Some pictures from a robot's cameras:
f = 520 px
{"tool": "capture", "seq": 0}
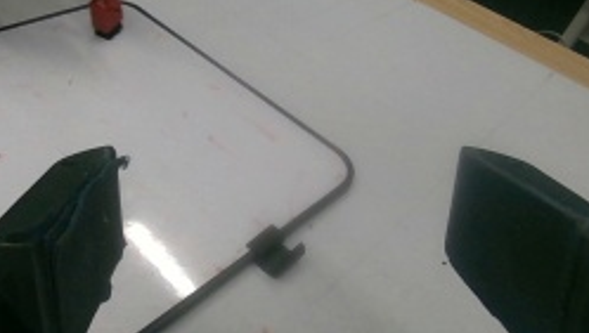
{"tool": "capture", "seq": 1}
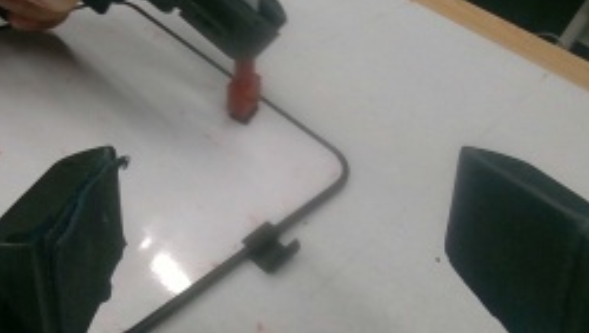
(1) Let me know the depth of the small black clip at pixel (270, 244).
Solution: Approximately 21.4 cm.
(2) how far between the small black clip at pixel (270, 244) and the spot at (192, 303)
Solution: Approximately 4.2 cm.
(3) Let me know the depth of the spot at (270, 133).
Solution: Approximately 26.8 cm.
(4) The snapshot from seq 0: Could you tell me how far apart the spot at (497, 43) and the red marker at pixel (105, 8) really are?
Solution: Approximately 28.5 cm.
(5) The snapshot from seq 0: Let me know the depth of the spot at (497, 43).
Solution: Approximately 40.1 cm.
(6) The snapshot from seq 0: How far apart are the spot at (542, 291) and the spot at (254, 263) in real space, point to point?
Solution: Approximately 14.0 cm.
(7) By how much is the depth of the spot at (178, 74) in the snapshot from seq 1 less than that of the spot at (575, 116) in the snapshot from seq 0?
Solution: 6.1 cm.
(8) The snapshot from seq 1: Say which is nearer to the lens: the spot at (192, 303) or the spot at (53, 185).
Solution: The spot at (53, 185).
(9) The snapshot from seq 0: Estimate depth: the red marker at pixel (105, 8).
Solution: Approximately 28.0 cm.
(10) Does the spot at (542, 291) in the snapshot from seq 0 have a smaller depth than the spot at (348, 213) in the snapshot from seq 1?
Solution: Yep.
